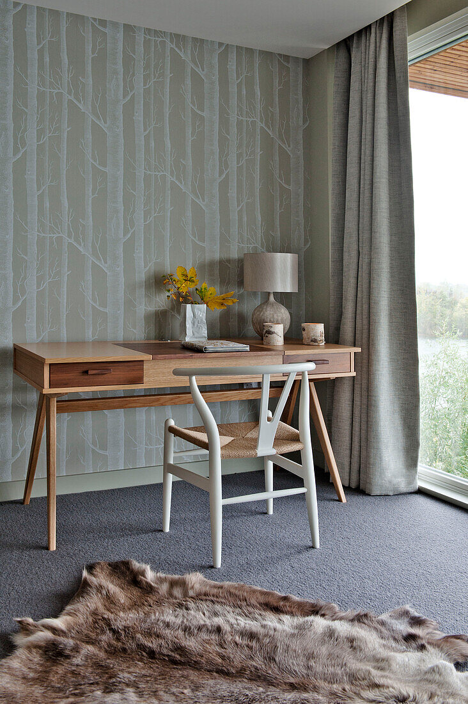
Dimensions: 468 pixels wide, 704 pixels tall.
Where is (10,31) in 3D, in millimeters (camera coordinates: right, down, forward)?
(-1041, -1491, 2779)

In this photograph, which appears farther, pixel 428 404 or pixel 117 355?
pixel 428 404

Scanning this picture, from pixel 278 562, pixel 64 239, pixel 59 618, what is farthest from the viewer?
pixel 64 239

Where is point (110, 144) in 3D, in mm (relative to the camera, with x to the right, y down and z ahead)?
(-623, -1050, 3018)

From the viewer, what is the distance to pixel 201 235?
10.7 ft

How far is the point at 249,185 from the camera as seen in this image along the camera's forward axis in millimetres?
3375

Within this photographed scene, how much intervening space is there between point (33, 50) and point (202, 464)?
7.39ft

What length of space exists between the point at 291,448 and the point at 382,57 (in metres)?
1.98

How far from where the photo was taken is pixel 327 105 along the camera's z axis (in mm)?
3389

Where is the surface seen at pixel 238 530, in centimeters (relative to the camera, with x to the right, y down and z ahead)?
(2, 75, 253)

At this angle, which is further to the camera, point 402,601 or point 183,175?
point 183,175

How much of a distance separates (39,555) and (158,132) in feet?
6.99

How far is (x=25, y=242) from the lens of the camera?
9.35 feet

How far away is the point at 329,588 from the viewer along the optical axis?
2010mm

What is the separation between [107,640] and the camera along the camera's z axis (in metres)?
1.66

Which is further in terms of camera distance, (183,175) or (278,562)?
(183,175)

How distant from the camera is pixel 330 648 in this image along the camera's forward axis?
1622 mm

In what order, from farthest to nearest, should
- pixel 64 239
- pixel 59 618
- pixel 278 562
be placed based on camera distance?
pixel 64 239 > pixel 278 562 > pixel 59 618

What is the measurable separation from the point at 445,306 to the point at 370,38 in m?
1.41

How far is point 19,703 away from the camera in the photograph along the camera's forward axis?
1.40 meters

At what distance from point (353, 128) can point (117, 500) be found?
224 cm

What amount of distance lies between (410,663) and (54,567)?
127cm

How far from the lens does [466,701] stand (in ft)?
4.61
